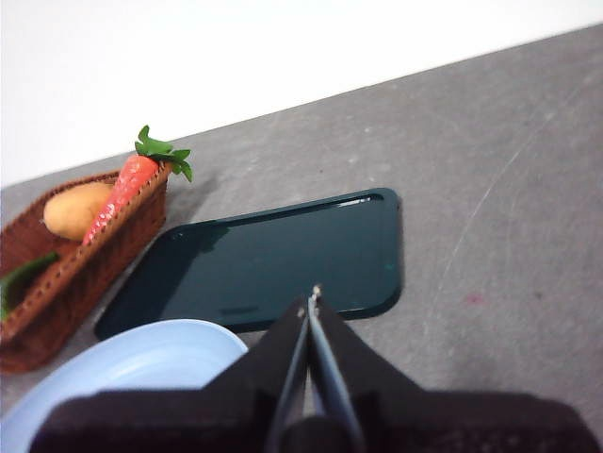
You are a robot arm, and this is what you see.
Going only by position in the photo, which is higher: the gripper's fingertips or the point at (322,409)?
the gripper's fingertips
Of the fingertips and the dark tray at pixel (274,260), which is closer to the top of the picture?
the dark tray at pixel (274,260)
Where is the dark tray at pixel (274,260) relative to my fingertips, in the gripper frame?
left 0.031 m, down 0.094 m, forward 0.237 m
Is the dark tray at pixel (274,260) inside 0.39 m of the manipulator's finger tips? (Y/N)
Y
